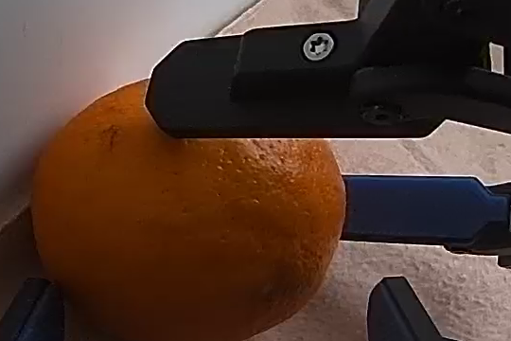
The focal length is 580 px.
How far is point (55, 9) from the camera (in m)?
0.117
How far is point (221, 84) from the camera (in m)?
0.105
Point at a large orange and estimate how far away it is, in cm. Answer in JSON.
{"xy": [180, 243], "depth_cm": 10.9}
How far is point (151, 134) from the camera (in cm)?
11.6
